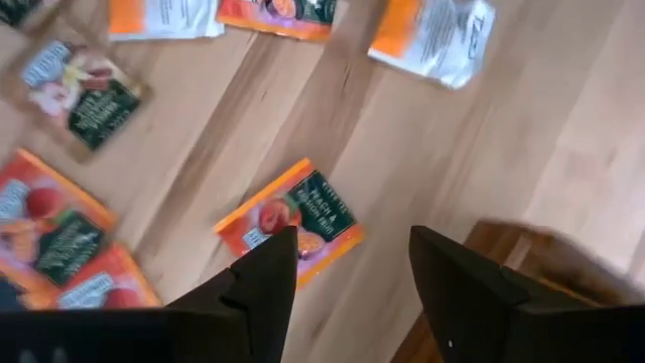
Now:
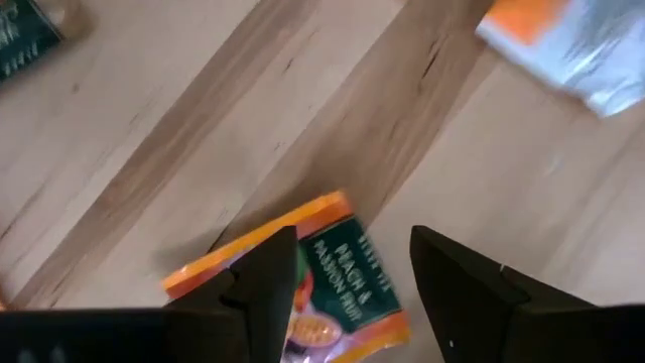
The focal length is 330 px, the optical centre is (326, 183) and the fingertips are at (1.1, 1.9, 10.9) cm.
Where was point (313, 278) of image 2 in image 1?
[300, 211]
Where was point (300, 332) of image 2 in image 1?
[300, 243]
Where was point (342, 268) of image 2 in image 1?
[316, 202]
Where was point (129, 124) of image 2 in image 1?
[180, 146]
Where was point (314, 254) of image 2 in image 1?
[299, 197]
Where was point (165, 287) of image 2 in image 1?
[216, 231]
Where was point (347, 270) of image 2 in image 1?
[319, 203]
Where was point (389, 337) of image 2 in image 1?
[352, 241]
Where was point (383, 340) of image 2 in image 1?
[349, 243]
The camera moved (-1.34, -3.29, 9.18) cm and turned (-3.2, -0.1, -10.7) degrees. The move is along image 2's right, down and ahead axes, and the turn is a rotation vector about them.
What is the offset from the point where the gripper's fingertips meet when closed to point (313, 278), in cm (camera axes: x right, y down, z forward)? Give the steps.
Match in image 1: (300, 211)
Lens distortion: small
Without the rotation = (300, 211) rotated by (3.2, 0.1, 10.7) degrees = (298, 187)
Disparity in y = 187 - 278 = -91 px
Pixels from centre = 187 - 183 = 4 px
Depth = (focal length * move down - pixels from centre * move ahead) / disparity = (330 * (-3.29) - 4 * 9.18) / (-91) = (-1085.7 - 36.72) / (-91) = -1122.42 / (-91) = 12.3 cm
Right of the camera = (x - centre x) * depth / focal length = (313 - 326) * 12.3 / 330 = -0.5 cm
Down from the camera = (y - centre y) * depth / focal length = (278 - 183) * 12.3 / 330 = 3.5 cm
Offset = (right, down, depth) - fingertips = (-0.5, 3.5, 12.3) - (1.1, 1.9, 10.9) = (-1.6, 1.6, 1.4) cm
Would closing now pinch that exact spot? no
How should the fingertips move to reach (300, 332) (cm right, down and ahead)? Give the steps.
Match in image 1: (300, 243)
Lens distortion: small
Without the rotation = (300, 243) rotated by (3.2, 0.1, 10.7) degrees = (292, 218)
Disparity in y = 218 - 332 = -114 px
Pixels from centre = 218 - 183 = 35 px
Depth = (focal length * move down - pixels from centre * move ahead) / disparity = (330 * (-3.29) - 35 * 9.18) / (-114) = (-1085.7 - 321.3) / (-114) = -1407 / (-114) = 12.3 cm
Right of the camera = (x - centre x) * depth / focal length = (300 - 326) * 12.3 / 330 = -1.0 cm
Down from the camera = (y - centre y) * depth / focal length = (332 - 183) * 12.3 / 330 = 5.6 cm
Offset = (right, down, depth) - fingertips = (-1.0, 5.6, 12.3) - (1.1, 1.9, 10.9) = (-2.1, 3.7, 1.4) cm
Would closing now pinch that exact spot? no
